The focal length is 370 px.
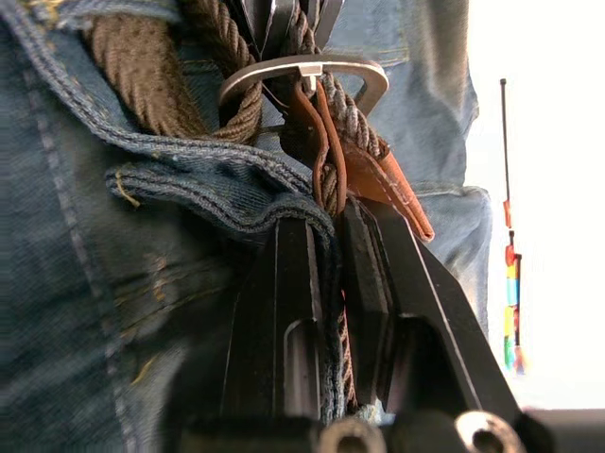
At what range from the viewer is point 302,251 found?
0.235 ft

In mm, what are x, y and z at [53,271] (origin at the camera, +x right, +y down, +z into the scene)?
(-59, 12, 84)

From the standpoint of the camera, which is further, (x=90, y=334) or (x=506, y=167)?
(x=506, y=167)

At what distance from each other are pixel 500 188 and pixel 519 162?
73mm

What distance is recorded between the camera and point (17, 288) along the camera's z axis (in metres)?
0.079

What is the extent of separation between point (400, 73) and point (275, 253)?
22.1 centimetres

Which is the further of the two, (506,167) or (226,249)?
(506,167)

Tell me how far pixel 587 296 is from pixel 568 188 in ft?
0.577

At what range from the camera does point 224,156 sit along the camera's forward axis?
8.9cm

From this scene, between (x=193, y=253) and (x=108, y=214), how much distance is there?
2.5 centimetres

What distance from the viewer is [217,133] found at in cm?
9.4

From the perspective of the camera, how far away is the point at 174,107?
0.101 meters

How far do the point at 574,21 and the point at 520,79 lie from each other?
98mm

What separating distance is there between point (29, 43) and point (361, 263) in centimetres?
8.5

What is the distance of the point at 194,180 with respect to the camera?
0.292ft

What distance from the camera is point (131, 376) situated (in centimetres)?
9.2

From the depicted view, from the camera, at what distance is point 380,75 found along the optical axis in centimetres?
10.6

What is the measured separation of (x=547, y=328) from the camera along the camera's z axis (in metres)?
0.613

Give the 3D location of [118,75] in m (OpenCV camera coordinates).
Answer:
(-0.047, -0.037, 0.092)

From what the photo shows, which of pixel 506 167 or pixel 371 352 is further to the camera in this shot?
pixel 506 167

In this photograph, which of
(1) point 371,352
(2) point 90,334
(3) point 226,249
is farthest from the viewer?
(3) point 226,249

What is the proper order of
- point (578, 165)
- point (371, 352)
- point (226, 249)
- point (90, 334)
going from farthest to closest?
point (578, 165)
point (226, 249)
point (90, 334)
point (371, 352)

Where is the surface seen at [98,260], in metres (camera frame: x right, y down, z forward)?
(-0.051, 0.010, 0.090)
